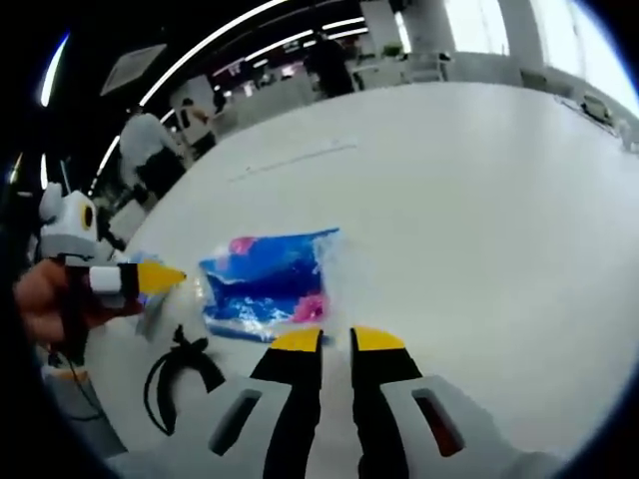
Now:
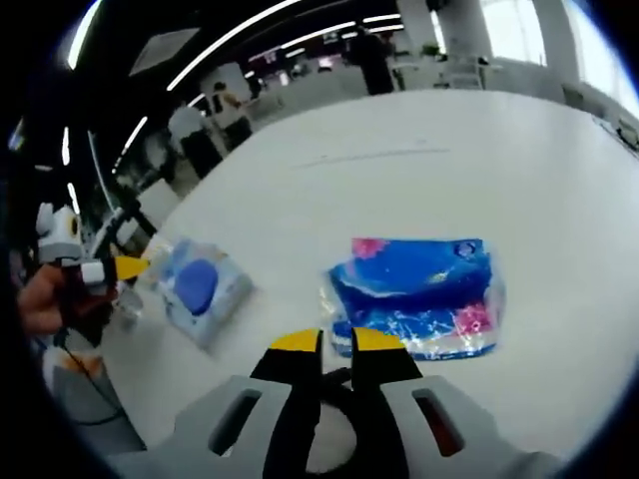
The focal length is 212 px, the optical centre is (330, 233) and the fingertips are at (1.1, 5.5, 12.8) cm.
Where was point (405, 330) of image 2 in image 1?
[250, 314]
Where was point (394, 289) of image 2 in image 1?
[240, 277]
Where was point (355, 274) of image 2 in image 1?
[227, 267]
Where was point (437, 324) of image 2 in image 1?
[278, 310]
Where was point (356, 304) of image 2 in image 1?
[223, 292]
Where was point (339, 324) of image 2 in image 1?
[209, 308]
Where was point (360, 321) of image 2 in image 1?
[225, 307]
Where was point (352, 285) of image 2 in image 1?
[213, 274]
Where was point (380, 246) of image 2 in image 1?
[251, 243]
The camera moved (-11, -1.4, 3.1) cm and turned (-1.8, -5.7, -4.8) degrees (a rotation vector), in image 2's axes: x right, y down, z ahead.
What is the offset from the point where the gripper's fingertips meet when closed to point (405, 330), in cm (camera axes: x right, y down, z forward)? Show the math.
In image 1: (250, 314)
Lens distortion: too large to triangulate
Depth by eye ≈ 13.8 cm
Right of the camera ≈ 5.6 cm
Down from the camera ≈ 7.2 cm
From the fingertips = (right, down, depth) - fingertips = (5.6, 7.2, 13.8) - (1.1, 5.5, 12.8) = (4.5, 1.7, 1.0) cm
Is that point where the fingertips would close? maybe
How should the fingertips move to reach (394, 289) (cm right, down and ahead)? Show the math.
In image 1: (240, 277)
Lens distortion: too large to triangulate
Depth by eye ≈ 14.6 cm
Right of the camera ≈ 4.7 cm
Down from the camera ≈ 4.1 cm
From the fingertips = (right, down, depth) - fingertips = (4.7, 4.1, 14.6) - (1.1, 5.5, 12.8) = (3.6, -1.4, 1.8) cm
Is that point where the fingertips would close? no
